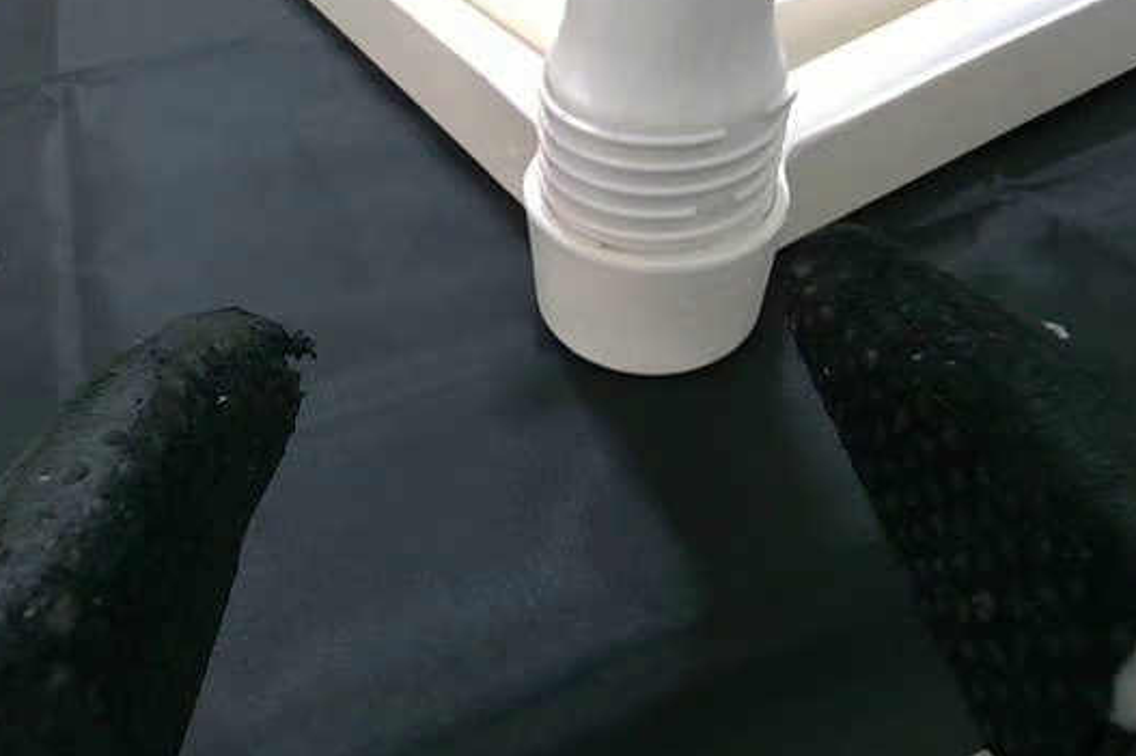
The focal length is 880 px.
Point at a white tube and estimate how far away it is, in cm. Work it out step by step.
Pixel: (654, 190)
Endpoints: (554, 49), (784, 62)
Apparent span = √((784 − 554)² + (62 − 49)²) = 230 px
Actual span ≈ 4.0 cm
Distance from the camera = focal length × actual span ÷ apparent span = 880 × 4.0 ÷ 230 = 15.3 cm
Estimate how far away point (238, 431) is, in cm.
8.4
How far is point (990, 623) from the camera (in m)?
0.069
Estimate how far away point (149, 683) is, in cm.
6.7
